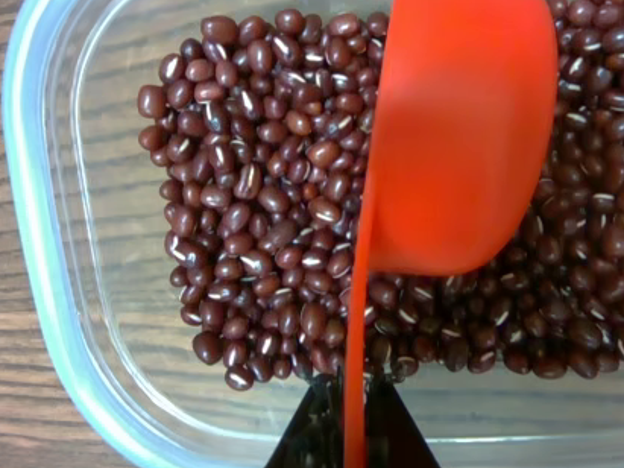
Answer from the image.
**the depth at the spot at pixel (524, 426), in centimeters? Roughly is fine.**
16 cm.

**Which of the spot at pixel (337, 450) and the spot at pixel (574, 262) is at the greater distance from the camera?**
The spot at pixel (574, 262).

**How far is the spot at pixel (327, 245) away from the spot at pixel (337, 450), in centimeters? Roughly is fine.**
6 cm.

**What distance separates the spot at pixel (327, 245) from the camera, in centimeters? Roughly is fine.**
12 cm.

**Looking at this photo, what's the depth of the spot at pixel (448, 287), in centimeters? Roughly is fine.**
12 cm.

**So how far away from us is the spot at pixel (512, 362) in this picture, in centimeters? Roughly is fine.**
11 cm.

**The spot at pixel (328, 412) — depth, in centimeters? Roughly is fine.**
8 cm.

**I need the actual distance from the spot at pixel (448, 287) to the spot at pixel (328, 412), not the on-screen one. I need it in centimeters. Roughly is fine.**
6 cm.

